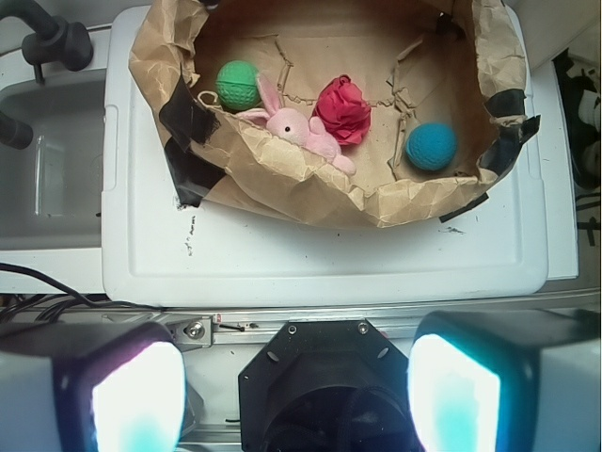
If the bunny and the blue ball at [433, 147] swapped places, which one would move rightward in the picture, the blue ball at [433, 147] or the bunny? the bunny
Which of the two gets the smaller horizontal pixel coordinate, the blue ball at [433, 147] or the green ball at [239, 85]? the green ball
